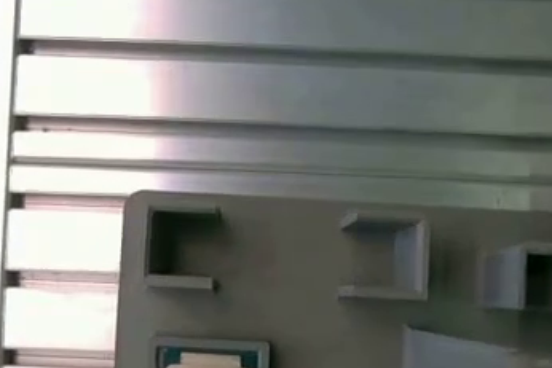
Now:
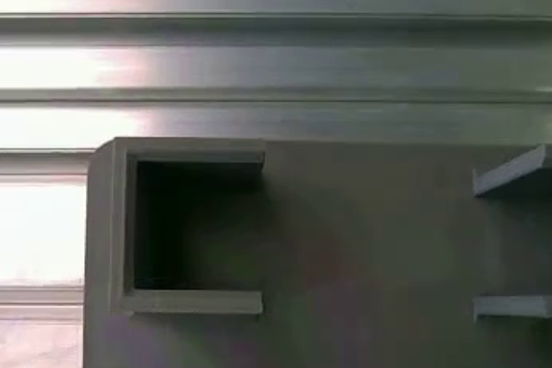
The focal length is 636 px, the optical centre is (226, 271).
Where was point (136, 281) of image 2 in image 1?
[150, 269]
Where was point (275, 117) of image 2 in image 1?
[230, 179]
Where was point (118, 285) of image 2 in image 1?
[140, 273]
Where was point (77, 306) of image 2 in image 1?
[113, 284]
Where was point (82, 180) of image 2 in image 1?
[120, 212]
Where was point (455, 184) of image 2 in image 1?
[329, 222]
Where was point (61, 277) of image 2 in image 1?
[106, 267]
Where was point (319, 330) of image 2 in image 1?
[249, 301]
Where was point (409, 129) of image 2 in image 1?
[307, 189]
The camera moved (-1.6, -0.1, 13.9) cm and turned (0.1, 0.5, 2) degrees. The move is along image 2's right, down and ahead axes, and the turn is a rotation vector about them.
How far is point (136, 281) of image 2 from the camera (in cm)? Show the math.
Match in image 1: (150, 269)
Lens distortion: small
Corrected for the turn = (150, 269) rotated by (-0.1, -0.5, -2) degrees = (144, 273)
Parallax in x = 144 − 136 = 8 px, too small to triangulate
Estimated depth ≈ 14.0 cm
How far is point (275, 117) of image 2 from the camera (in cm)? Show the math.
Match in image 1: (230, 179)
Lens distortion: small
Corrected for the turn = (230, 179) rotated by (-0.1, -0.5, -2) degrees = (221, 180)
Parallax in y = 180 − 117 = 63 px
Pixels from centre = 180 − 271 = -91 px
Depth = (focal length × move down − pixels from centre × move ahead) ÷ parallax = (636 × (-0.1) − (-91) × 13.9) ÷ 63 = (-63.6 − (-1264.9)) ÷ 63 = 1201.3 ÷ 63 = 19.1 cm
